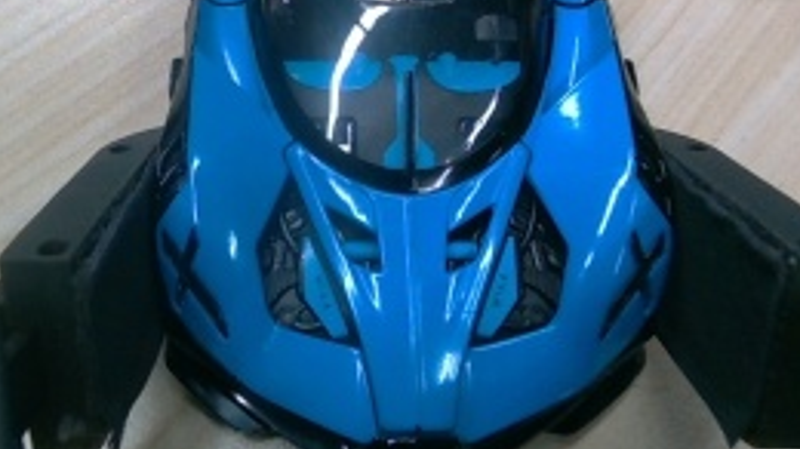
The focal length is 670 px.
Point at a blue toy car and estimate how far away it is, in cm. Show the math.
Position in the image: (413, 201)
Opposite edges: (170, 119), (644, 119)
Size in pixels = 644 − 170 = 474 px
Actual size ≈ 5.8 cm
Distance = focal length × actual size / size in pixels = 670 × 5.8 / 474 = 8.2 cm
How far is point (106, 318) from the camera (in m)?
0.066
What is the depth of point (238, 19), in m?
0.088
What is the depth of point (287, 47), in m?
0.084
